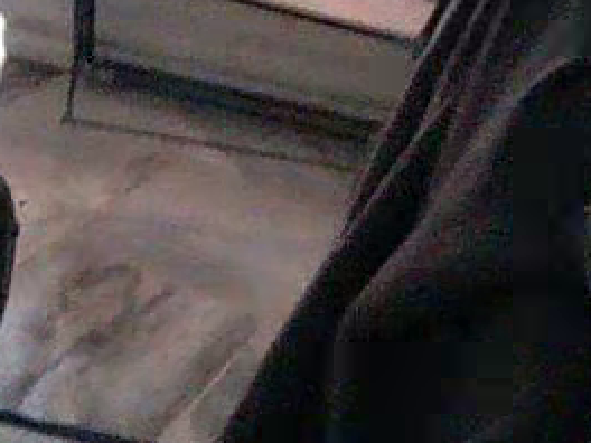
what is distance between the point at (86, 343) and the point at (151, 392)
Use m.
Best guess: 0.10m.
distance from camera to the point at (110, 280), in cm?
115cm or so.
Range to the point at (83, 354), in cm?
It's about 104cm away.
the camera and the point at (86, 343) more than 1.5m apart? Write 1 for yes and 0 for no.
0
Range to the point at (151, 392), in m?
The point at (151, 392) sits about 1.02m away.
